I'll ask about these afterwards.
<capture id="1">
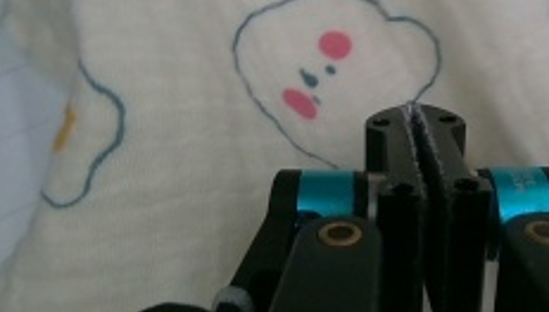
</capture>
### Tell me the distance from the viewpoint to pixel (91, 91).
5.4 inches

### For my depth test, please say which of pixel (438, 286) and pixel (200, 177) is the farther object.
Pixel (200, 177)

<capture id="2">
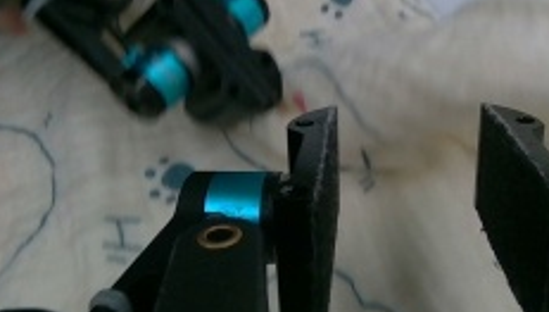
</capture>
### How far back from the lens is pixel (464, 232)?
5.4 inches

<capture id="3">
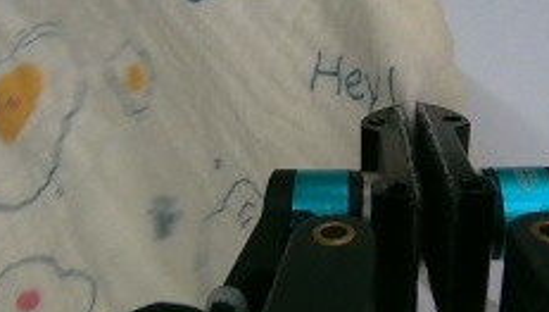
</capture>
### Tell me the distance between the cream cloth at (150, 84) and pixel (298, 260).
7.4 inches

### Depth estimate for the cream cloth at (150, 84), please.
9.3 inches

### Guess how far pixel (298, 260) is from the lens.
2.6 inches

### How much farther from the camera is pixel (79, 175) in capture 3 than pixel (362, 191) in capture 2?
3.2 inches

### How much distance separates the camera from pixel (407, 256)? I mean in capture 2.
5.4 inches

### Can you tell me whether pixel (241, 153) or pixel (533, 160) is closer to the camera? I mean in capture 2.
Pixel (533, 160)

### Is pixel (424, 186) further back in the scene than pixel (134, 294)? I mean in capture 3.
Nope

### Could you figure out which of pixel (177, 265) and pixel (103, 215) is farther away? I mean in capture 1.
Pixel (103, 215)

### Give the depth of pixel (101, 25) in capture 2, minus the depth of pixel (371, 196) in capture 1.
2.0 inches

